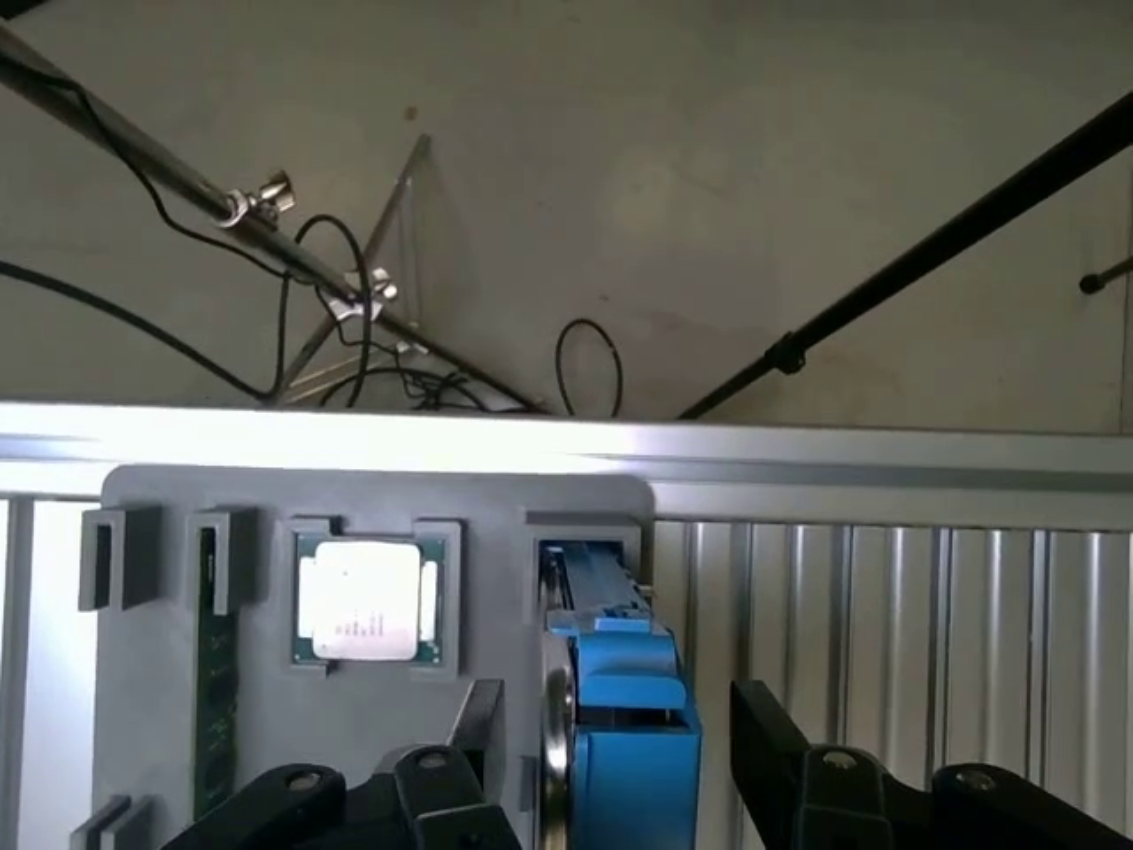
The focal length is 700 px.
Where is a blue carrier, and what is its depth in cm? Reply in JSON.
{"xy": [627, 735], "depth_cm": 11.1}
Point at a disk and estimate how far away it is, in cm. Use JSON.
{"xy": [556, 742], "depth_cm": 12.2}
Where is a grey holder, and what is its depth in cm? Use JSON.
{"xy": [161, 672], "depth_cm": 25.9}
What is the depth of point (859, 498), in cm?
27.3
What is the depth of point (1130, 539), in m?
0.277
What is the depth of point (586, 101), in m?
1.123
